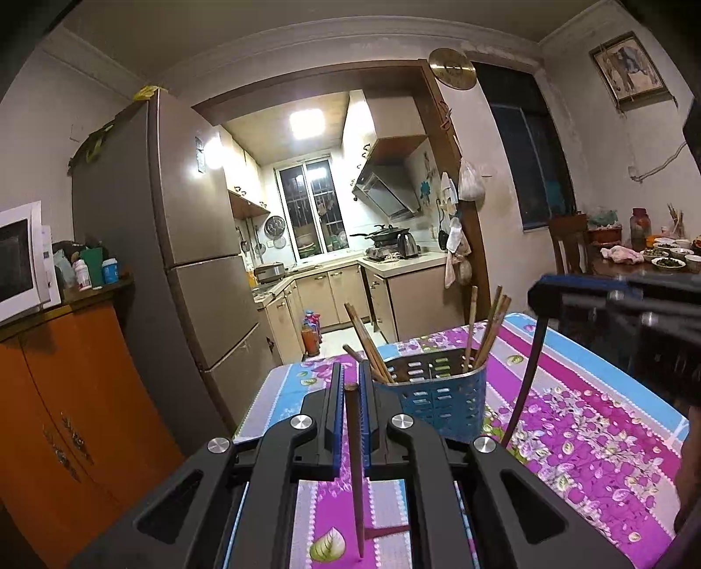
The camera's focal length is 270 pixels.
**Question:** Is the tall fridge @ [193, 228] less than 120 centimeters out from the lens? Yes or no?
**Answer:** yes

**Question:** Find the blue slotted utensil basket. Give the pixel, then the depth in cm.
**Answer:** [443, 398], 30.1 centimeters

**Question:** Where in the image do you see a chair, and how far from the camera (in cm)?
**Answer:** [570, 245], 145.2 centimeters

